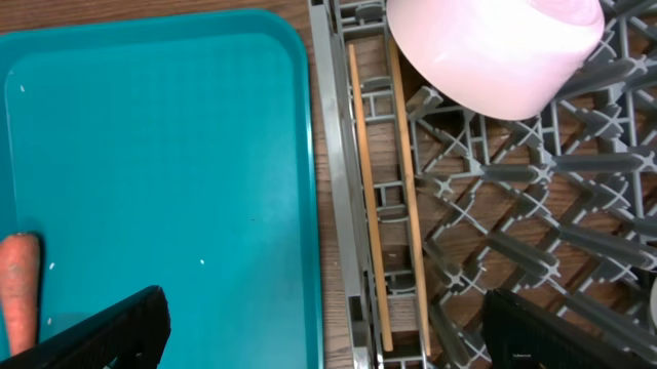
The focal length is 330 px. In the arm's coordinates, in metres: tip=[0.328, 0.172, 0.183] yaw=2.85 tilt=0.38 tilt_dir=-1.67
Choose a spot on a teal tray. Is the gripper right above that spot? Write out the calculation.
Teal tray: pixel (154, 154)
Going straight down, the gripper lands at: (338, 238)
Gap right in the image ≈ -0.169 m
Gap up in the image ≈ 0.049 m
Image right, in the arm's axes = (cos(yaw), sin(yaw)) = (cos(2.85), sin(2.85)) = (-0.958, 0.287)
Image up, in the arm's axes = (-sin(yaw), cos(yaw)) = (-0.287, -0.958)
Move = gap right × image right + gap up × image up = -0.169 × (-0.958, 0.287) + 0.049 × (-0.287, -0.958) = (0.148, -0.095) m
Goal = tip + move = (0.328, 0.172) + (0.148, -0.095) = (0.476, 0.077) m
Distance to move = √(0.148² + (-0.095)²) = 0.176 m
Lined up (within 0.02 m)? 0.176 ≥ 0.02, so no
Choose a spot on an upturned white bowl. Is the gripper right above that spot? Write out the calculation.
Upturned white bowl: pixel (493, 51)
Going straight down, the gripper lands at: (338, 238)
Gap right in the image ≈ 0.074 m
Gap up in the image ≈ 0.094 m
Image right, in the arm's axes = (cos(yaw), sin(yaw)) = (cos(2.85), sin(2.85)) = (-0.958, 0.287)
Image up, in the arm's axes = (-sin(yaw), cos(yaw)) = (-0.287, -0.958)
Move = gap right × image right + gap up × image up = 0.074 × (-0.958, 0.287) + 0.094 × (-0.287, -0.958) = (-0.098, -0.069) m
Goal = tip + move = (0.328, 0.172) + (-0.098, -0.069) = (0.230, 0.103) m
Distance to move = √((-0.098)² + (-0.069)²) = 0.120 m
Lined up (within 0.02 m)? 0.120 ≥ 0.02, so no
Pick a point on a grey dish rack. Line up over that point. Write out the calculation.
Grey dish rack: pixel (526, 255)
Going straight down, the gripper lands at: (338, 238)
Gap right in the image ≈ 0.112 m
Gap up in the image ≈ -0.013 m
Image right, in the arm's axes = (cos(yaw), sin(yaw)) = (cos(2.85), sin(2.85)) = (-0.958, 0.287)
Image up, in the arm's axes = (-sin(yaw), cos(yaw)) = (-0.287, -0.958)
Move = gap right × image right + gap up × image up = 0.112 × (-0.958, 0.287) + (-0.013) × (-0.287, -0.958) = (-0.104, 0.045) m
Goal = tip + move = (0.328, 0.172) + (-0.104, 0.045) = (0.224, 0.217) m
Distance to move = √((-0.104)² + 0.045²) = 0.113 m
Lined up already (within 0.02 m)? 0.113 ≥ 0.02, so no
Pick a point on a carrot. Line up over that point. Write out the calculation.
Carrot: pixel (18, 292)
Going straight down, the gripper lands at: (338, 238)
Gap right in the image ≈ -0.287 m
Gap up in the image ≈ -0.074 m
Image right, in the arm's axes = (cos(yaw), sin(yaw)) = (cos(2.85), sin(2.85)) = (-0.958, 0.287)
Image up, in the arm's axes = (-sin(yaw), cos(yaw)) = (-0.287, -0.958)
Move = gap right × image right + gap up × image up = -0.287 × (-0.958, 0.287) + (-0.074) × (-0.287, -0.958) = (0.296, -0.011) m
Goal = tip + move = (0.328, 0.172) + (0.296, -0.011) = (0.624, 0.161) m
Distance to move = √(0.296² + (-0.011)²) = 0.296 m
Lined up already (within 0.02 m)? 0.296 ≥ 0.02, so no
